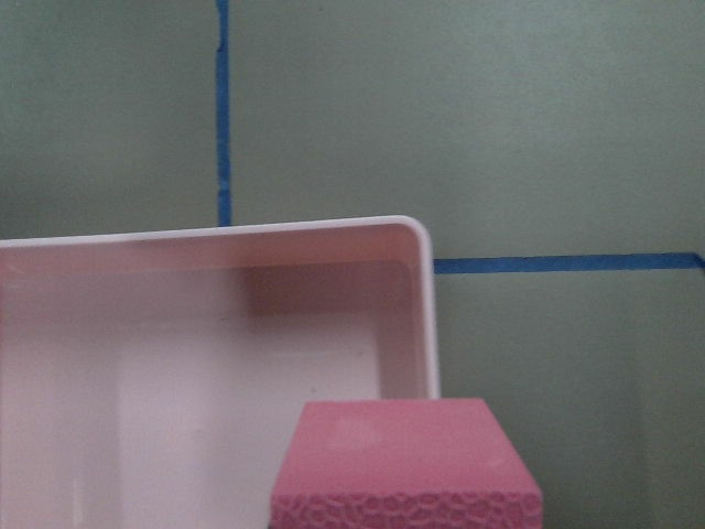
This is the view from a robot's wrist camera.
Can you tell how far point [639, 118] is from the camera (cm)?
33.0cm
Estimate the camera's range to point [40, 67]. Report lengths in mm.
393mm
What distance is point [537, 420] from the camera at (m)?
0.323m
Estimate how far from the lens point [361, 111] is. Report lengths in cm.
35.6cm
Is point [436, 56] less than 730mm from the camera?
Yes
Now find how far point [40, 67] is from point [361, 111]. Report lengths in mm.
256mm
